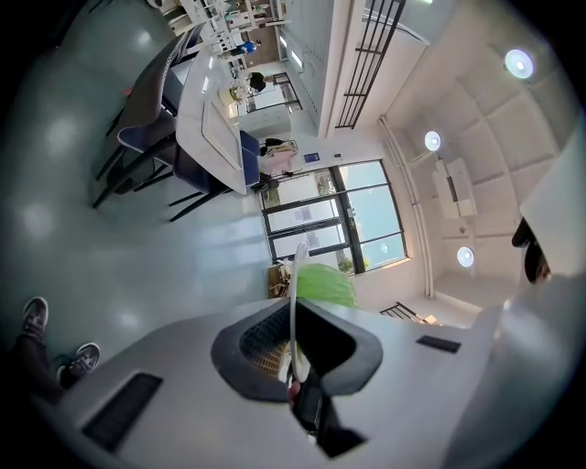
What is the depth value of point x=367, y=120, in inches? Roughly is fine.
140

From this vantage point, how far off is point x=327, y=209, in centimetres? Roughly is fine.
415

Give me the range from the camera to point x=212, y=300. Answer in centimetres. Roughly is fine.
131

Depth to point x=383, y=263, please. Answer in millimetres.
4130

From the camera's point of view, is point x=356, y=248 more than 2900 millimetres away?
Yep.

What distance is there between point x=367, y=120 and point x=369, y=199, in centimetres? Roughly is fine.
274

